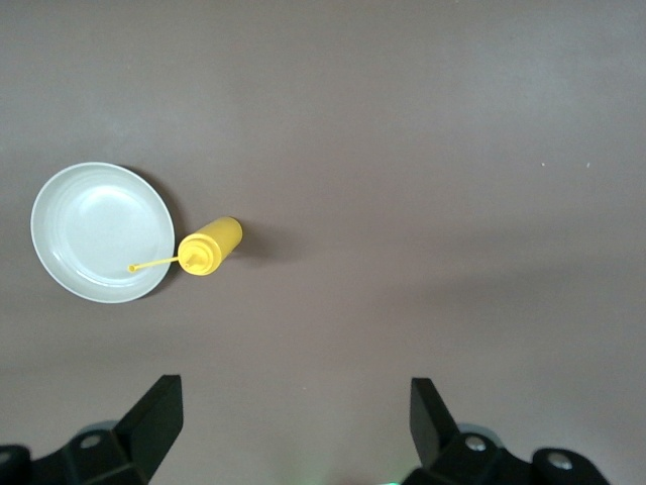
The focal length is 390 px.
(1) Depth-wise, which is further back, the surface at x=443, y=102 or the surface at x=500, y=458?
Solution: That's the surface at x=443, y=102.
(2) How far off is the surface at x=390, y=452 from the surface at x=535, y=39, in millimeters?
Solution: Close to 654 millimeters.
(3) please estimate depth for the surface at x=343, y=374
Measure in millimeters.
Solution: I'd say 614 millimeters.
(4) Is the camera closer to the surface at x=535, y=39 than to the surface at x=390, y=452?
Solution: yes
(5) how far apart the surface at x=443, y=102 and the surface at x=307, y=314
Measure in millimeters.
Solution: Best guess: 361 millimeters.
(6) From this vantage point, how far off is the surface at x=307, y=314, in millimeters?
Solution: The depth is 593 millimeters.
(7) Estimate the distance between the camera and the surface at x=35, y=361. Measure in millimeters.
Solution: 605 millimeters, roughly.
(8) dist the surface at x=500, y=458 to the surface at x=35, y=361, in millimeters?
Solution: That's roughly 720 millimeters.
